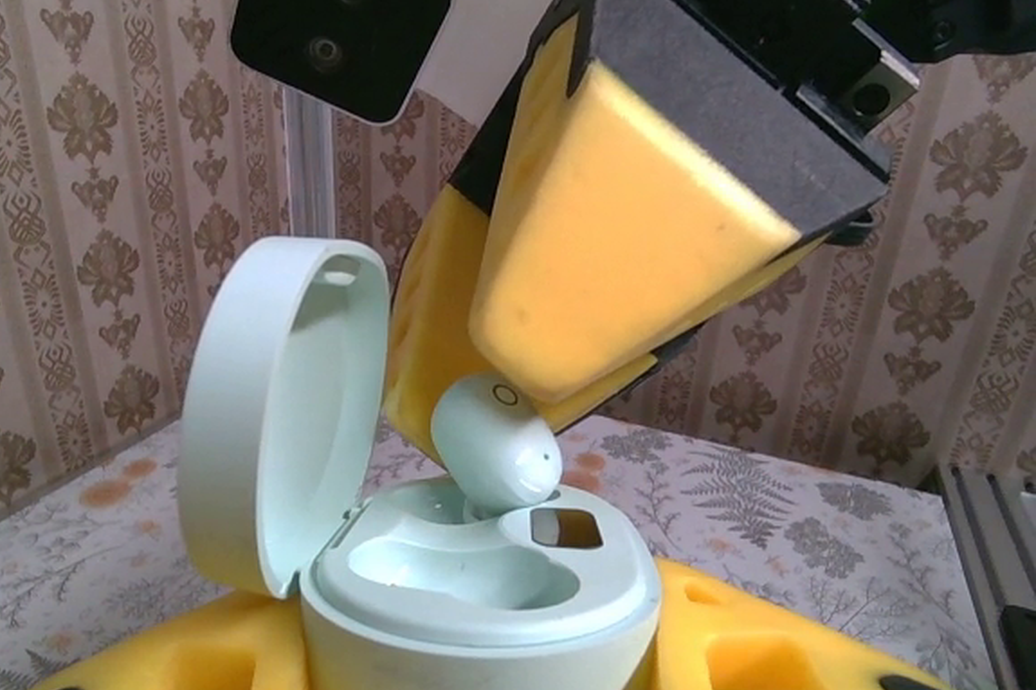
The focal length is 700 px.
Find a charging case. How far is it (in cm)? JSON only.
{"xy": [481, 647], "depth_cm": 6.0}
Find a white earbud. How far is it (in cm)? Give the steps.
Pixel: (492, 440)
Endpoints: (453, 384), (536, 504)
Size in the image = sqrt((536 - 453)**2 + (504 - 384)**2) = 146 px
Actual size ~ 1.9 cm
Depth = focal length * actual size / size in the image = 700 * 1.9 / 146 = 9.1 cm
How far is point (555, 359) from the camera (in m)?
0.087
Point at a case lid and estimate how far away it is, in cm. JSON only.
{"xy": [256, 364], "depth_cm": 6.2}
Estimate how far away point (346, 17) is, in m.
0.148
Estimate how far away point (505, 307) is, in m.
0.087
